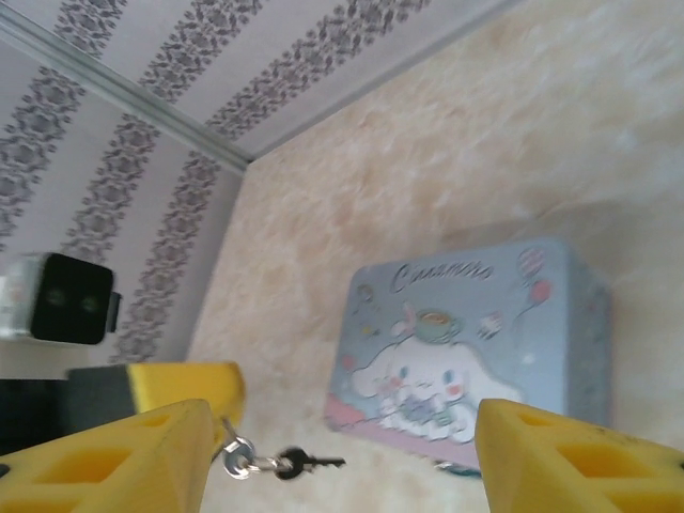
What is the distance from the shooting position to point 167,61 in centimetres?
69.1

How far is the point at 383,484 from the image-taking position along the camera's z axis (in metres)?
0.34

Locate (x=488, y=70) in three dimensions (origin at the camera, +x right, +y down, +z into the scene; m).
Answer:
(0.154, -0.200, 0.437)

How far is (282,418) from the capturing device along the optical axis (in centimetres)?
47.3

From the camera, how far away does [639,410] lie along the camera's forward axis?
23.7 centimetres

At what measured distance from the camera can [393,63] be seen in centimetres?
58.3

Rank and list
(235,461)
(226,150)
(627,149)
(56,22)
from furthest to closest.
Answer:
(226,150), (56,22), (627,149), (235,461)

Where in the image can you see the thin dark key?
[311,463]

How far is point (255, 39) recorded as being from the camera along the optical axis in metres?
0.61

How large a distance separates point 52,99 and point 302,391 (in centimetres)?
64.8

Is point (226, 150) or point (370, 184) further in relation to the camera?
point (226, 150)

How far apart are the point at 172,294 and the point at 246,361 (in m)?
0.29

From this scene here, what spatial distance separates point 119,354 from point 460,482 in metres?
0.62

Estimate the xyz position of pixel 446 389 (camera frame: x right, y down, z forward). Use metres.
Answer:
(0.062, 0.076, 0.249)

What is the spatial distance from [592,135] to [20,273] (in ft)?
1.25

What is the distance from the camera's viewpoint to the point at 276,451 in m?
0.46

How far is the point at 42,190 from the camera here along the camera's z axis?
26.44 inches
